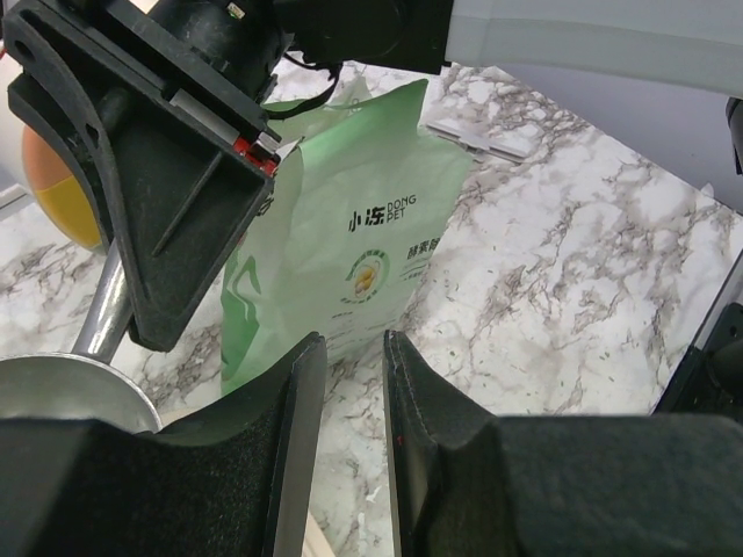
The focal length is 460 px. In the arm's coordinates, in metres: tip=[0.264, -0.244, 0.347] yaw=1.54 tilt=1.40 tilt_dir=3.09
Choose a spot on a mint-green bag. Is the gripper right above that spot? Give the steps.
Mint-green bag: at (331, 260)
Going straight down, the gripper lands at: (338, 478)
Gap right in the image: about -0.010 m
Gap up in the image: about 0.102 m
Image right, in the arm's axes = (cos(yaw), sin(yaw)) = (cos(1.54), sin(1.54)) = (0.031, 1.000)
Image up, in the arm's axes = (-sin(yaw), cos(yaw)) = (-1.000, 0.031)
Move = gap right * image right + gap up * image up = -0.010 * (0.031, 1.000) + 0.102 * (-1.000, 0.031) = (-0.102, -0.007) m
Goal = tip + move = (0.264, -0.244) + (-0.102, -0.007) = (0.162, -0.251) m
Length of the move = sqrt((-0.102)^2 + (-0.007)^2) = 0.102 m
Lined up (within 0.02 m)? 0.102 >= 0.02, so no
